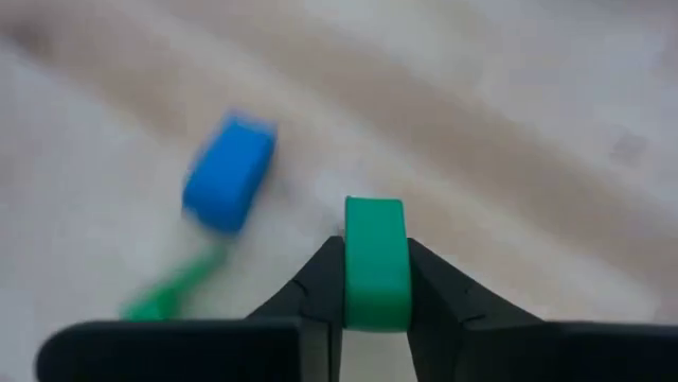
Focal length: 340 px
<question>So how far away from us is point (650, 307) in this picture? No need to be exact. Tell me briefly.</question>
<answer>127 millimetres, roughly.</answer>
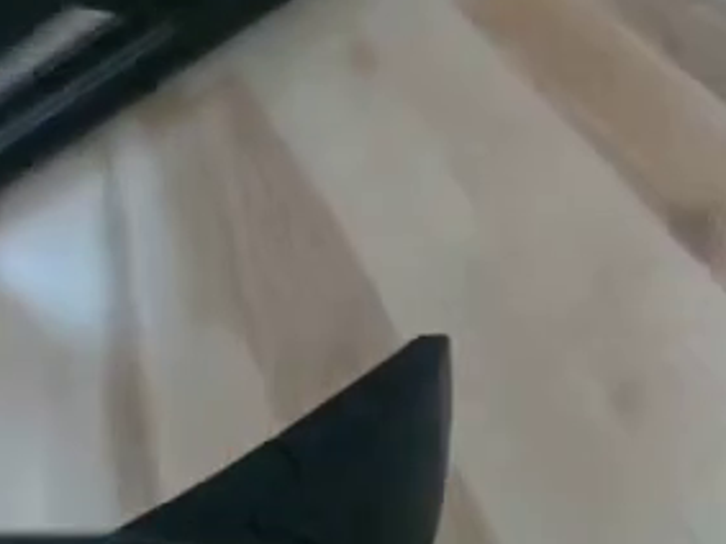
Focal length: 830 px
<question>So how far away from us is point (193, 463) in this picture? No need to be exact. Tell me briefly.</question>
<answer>285 millimetres, roughly.</answer>
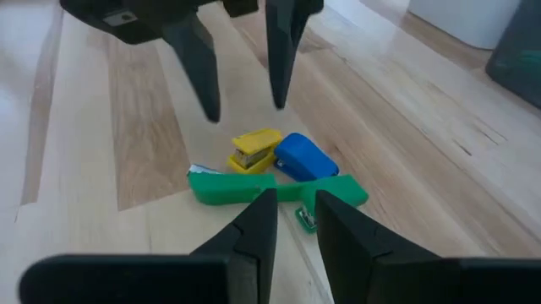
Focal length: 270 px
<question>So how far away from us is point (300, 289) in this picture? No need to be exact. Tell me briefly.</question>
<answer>133 millimetres, roughly.</answer>
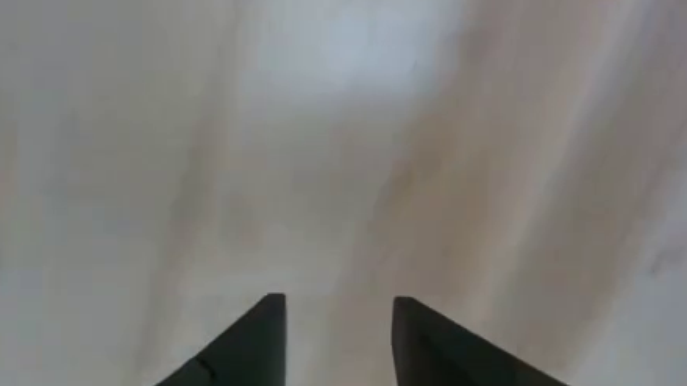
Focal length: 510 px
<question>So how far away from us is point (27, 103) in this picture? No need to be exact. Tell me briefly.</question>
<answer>101 millimetres, roughly.</answer>
